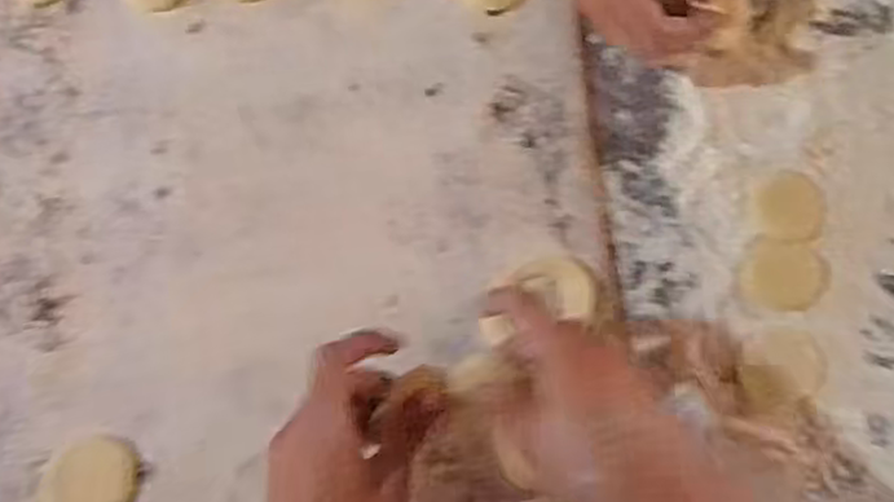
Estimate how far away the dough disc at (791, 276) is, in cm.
58.1
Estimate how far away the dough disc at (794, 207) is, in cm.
59.2
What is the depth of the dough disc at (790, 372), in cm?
56.9
